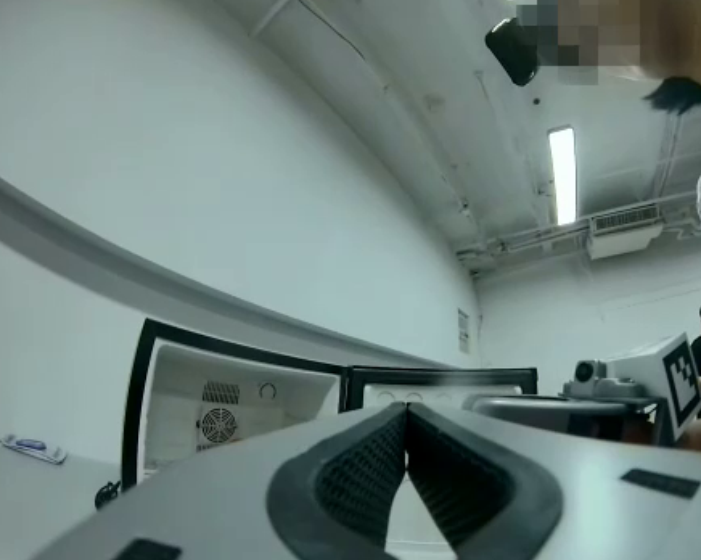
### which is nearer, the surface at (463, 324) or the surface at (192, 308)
The surface at (192, 308)

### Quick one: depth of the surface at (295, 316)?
Around 1.20 m

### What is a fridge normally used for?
It is used to keep food and drinks cold.

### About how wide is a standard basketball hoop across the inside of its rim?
A standard basketball hoop is about 46 centimetres (18 inches) across.

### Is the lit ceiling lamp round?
No, it's a long rectangle.

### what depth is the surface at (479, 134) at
Around 1.83 m

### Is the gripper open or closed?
Closed, the fingertips are touching.

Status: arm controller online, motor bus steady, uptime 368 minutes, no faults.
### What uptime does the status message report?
The reported uptime is 368 minutes.

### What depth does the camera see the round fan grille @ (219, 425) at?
Around 0.51 m

